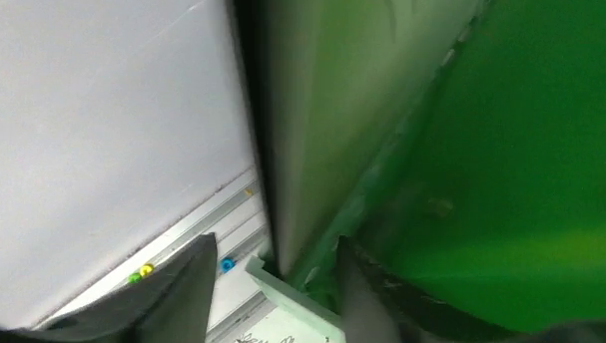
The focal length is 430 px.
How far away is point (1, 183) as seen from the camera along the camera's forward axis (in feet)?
0.54

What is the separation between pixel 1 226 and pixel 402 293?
0.586 feet

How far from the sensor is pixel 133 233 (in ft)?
0.87

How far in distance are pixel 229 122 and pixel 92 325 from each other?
0.610 feet

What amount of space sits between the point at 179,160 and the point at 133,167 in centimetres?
3.0

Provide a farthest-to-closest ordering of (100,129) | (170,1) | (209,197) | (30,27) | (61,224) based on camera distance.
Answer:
(209,197), (61,224), (100,129), (170,1), (30,27)

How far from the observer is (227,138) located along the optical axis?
258 millimetres

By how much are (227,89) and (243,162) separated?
8.4 cm

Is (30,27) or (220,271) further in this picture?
(220,271)

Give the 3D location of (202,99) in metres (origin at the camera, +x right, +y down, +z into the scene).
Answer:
(-0.050, -0.036, 0.213)

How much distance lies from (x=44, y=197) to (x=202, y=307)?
0.372 feet

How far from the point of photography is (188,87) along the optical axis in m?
0.20

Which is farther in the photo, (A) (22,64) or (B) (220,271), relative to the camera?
(B) (220,271)

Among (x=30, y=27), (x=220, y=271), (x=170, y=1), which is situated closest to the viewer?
(x=30, y=27)

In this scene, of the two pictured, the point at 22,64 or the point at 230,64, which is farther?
the point at 230,64

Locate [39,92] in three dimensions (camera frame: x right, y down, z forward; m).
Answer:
(-0.093, -0.028, 0.147)

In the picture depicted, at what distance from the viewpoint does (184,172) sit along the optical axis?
255mm

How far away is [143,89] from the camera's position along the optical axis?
0.591 ft

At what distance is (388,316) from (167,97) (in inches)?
5.94

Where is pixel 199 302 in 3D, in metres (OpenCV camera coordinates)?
(-0.029, 0.036, 0.116)

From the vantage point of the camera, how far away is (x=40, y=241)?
0.21 meters

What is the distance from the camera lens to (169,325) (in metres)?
0.09

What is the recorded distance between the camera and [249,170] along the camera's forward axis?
1.013 ft
